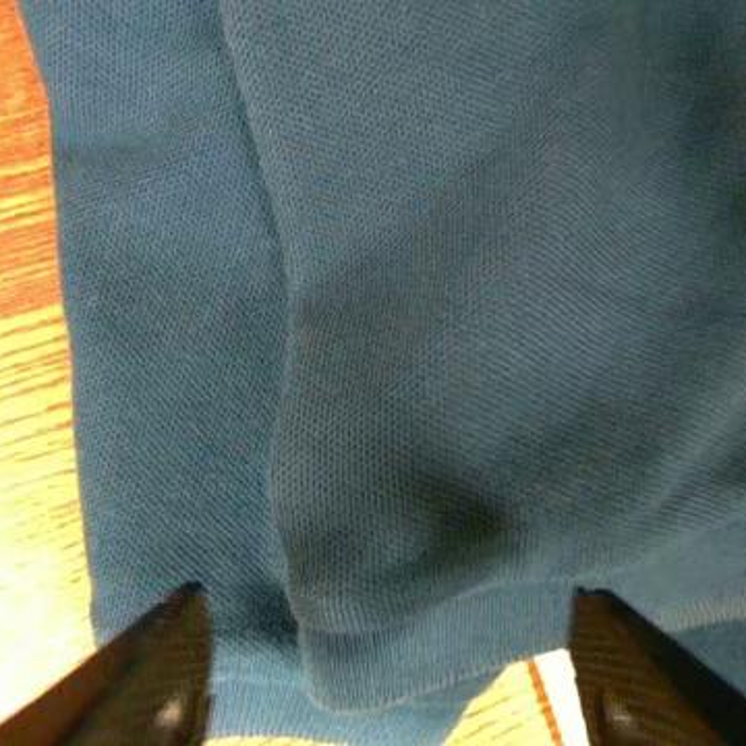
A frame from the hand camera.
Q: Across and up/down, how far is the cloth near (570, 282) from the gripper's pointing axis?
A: You'd move 30 millimeters to the right and 35 millimeters up.
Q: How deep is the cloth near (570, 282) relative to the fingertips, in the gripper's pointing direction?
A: Roughly 46 millimeters ahead of the tips.
